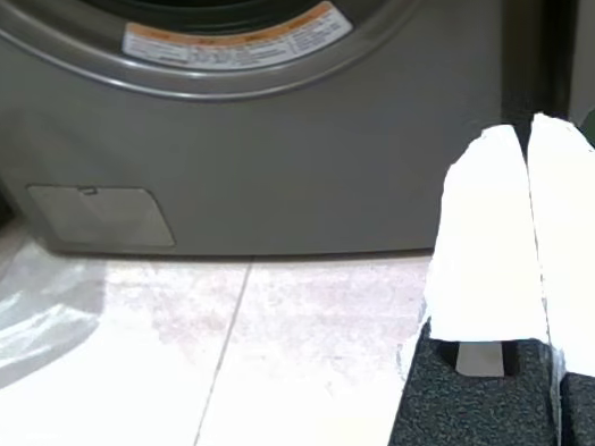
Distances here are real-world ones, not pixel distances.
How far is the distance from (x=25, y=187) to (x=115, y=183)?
121 mm

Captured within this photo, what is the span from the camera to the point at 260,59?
793 millimetres

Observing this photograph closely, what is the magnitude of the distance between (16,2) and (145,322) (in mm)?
410

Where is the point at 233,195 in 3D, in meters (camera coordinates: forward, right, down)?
(0.932, -0.072, -0.035)

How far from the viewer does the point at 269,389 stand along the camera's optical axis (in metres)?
0.901

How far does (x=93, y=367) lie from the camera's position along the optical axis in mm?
975

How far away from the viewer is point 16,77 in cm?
85.1

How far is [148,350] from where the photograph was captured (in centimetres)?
97.5

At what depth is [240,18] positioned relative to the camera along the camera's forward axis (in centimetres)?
78.6

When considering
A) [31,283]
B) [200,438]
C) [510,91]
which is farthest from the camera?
[31,283]

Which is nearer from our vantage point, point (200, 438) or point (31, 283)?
point (200, 438)

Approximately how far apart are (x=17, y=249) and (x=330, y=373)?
0.501 meters

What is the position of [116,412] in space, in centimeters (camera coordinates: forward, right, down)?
(92.7, -19.9, 21.5)

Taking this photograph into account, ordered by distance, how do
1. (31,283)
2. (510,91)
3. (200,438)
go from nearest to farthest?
1. (510,91)
2. (200,438)
3. (31,283)

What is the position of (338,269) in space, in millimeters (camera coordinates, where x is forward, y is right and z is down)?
(997, 59, 60)

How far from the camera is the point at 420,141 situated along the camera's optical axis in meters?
0.822

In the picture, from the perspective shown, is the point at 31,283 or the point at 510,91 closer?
the point at 510,91

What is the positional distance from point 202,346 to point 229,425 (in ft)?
0.382

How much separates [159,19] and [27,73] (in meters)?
0.150

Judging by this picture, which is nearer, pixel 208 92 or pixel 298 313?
pixel 208 92

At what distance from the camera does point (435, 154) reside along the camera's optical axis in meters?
0.834

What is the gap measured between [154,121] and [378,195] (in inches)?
10.49

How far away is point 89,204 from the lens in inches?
39.01
